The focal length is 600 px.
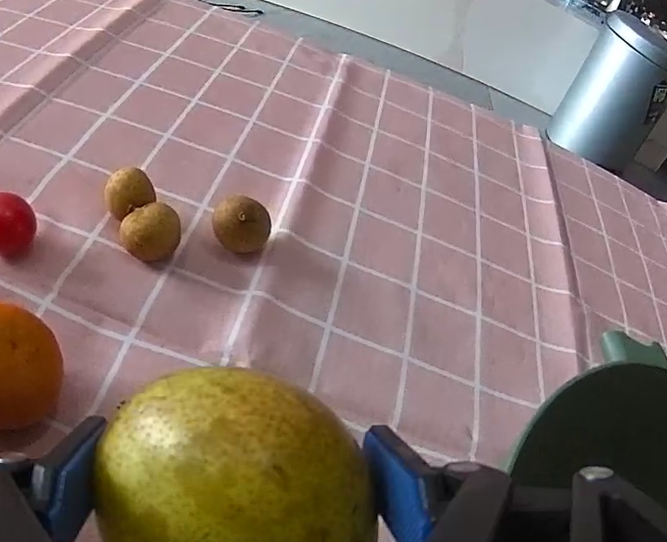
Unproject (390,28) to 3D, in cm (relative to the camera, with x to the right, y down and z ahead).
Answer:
(17.2, -66.1, 158.3)

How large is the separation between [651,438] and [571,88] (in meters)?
1.50

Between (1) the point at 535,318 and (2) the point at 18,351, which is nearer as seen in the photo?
(2) the point at 18,351

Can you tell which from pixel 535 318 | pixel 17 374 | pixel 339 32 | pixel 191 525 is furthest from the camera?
pixel 339 32

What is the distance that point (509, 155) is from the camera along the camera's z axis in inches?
18.39

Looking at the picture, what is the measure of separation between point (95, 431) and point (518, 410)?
0.718 ft

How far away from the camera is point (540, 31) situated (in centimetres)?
152.5

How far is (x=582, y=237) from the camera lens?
0.42 meters

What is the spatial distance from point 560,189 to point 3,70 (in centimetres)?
41.4

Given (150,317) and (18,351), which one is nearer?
(18,351)

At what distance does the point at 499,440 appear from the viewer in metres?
0.27

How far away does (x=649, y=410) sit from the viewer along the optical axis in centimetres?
21.6

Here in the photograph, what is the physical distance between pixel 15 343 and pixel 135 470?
102 millimetres

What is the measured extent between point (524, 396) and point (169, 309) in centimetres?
17.8

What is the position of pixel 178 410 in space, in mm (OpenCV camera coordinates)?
(-29, 26, 111)

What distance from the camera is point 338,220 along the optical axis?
33.5 centimetres

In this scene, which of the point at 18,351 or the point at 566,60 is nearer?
the point at 18,351

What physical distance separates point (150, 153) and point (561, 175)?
1.080 ft

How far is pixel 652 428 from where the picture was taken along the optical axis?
0.22 meters

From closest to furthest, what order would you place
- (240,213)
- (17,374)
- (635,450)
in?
(17,374) → (635,450) → (240,213)

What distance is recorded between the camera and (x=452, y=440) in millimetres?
259

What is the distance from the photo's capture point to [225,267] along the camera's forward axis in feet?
0.93

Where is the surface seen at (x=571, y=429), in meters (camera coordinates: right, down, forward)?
(0.088, 0.056, 0.205)
